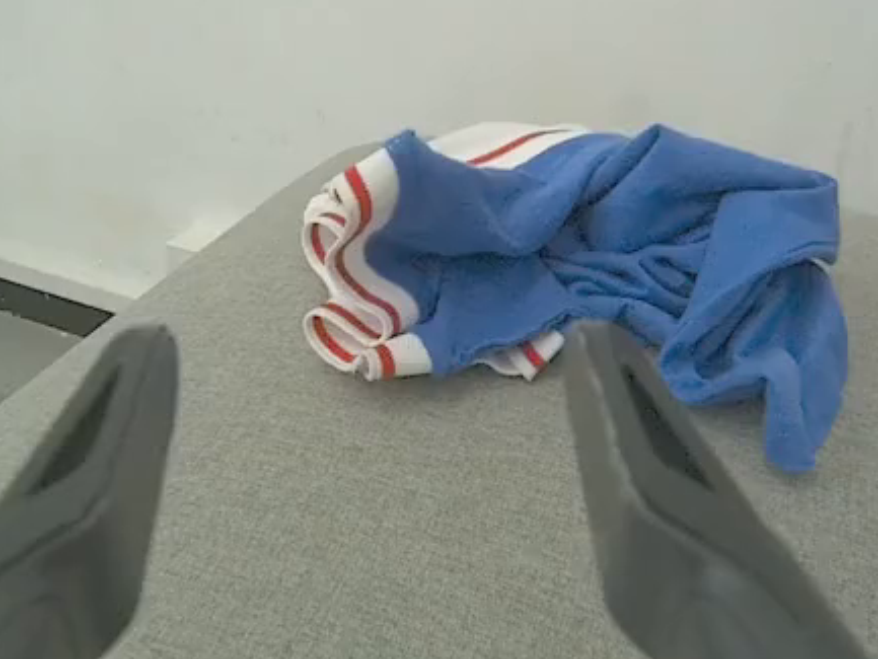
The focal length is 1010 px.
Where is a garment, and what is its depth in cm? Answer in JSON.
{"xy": [495, 232], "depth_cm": 35.2}
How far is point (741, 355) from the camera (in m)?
0.340
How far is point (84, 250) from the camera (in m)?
1.012
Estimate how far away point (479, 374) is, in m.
0.355
